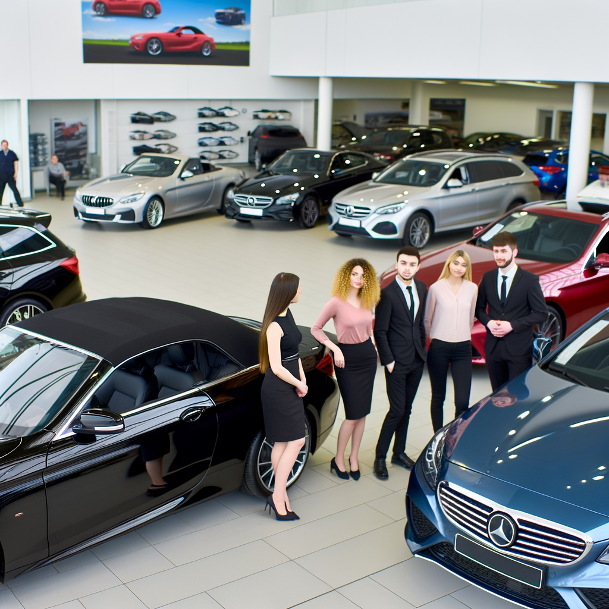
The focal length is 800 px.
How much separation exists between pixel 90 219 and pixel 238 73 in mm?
8650

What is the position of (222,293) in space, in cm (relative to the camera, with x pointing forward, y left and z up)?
(1109, 114, 15)

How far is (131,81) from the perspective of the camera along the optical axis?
20516mm

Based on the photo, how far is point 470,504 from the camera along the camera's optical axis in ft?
13.3

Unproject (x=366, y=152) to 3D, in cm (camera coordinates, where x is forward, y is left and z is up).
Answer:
(2064, -160, 392)

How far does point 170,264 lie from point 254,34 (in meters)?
11.4

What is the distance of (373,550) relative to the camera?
16.0 feet

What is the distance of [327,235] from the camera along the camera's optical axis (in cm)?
1578

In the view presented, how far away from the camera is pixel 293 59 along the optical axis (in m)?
21.5

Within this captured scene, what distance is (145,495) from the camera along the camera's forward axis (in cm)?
459

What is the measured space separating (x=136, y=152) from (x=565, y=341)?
58.7 ft

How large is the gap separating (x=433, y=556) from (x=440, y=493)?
1.09ft

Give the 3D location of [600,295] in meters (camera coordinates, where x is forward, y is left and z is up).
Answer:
(8.18, -3.02, 0.09)

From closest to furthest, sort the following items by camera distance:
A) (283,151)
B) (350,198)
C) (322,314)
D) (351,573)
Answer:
(351,573) < (322,314) < (350,198) < (283,151)

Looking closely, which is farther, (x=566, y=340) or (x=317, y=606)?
(x=566, y=340)

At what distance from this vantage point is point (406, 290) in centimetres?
558

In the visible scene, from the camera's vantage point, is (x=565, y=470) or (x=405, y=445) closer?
(x=565, y=470)

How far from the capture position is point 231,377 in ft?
16.8

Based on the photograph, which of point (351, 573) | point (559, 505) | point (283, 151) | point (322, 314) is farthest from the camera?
point (283, 151)

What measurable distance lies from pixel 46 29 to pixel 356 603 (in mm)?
17565

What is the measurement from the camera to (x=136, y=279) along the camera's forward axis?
11.8m

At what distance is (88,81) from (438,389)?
53.6ft
